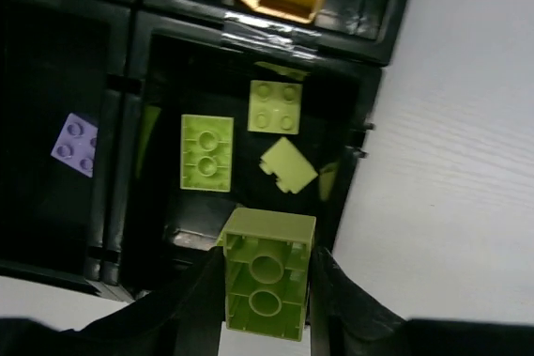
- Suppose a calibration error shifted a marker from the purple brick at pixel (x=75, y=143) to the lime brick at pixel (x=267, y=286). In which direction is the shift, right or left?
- right
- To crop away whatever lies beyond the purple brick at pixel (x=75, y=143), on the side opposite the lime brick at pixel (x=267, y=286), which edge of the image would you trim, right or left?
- left
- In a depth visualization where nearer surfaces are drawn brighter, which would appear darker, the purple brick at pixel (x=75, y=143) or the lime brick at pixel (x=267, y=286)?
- the purple brick
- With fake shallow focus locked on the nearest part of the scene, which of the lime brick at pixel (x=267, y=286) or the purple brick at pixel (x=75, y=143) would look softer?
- the purple brick
